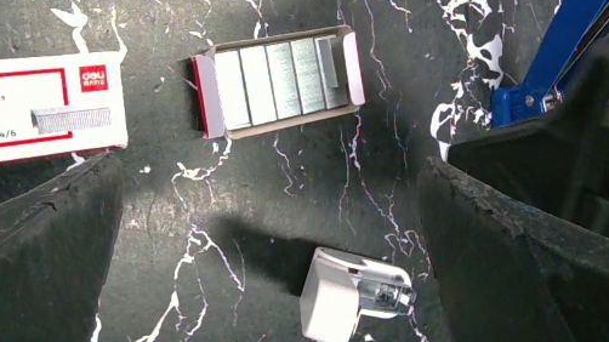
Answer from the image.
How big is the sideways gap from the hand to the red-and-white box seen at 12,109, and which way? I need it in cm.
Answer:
Left: 9.3 cm
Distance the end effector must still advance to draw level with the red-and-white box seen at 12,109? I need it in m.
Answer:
Roughly 0.038 m
